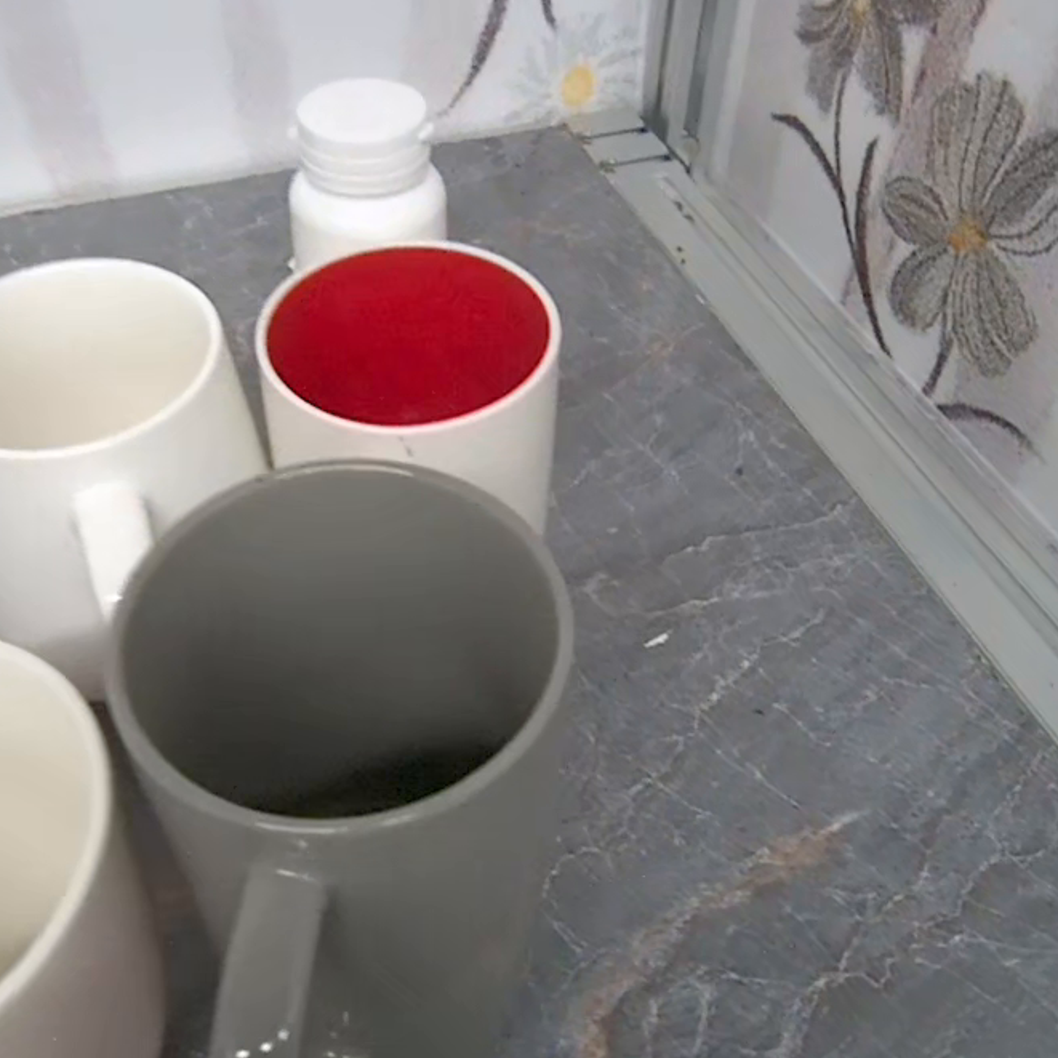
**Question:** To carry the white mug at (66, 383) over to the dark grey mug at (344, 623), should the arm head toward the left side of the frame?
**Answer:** No.

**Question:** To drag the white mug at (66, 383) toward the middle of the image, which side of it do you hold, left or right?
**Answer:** Right.

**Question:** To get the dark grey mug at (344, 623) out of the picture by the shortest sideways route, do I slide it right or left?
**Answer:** Left.

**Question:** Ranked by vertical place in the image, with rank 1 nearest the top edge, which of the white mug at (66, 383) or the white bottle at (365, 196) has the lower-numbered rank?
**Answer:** The white bottle.

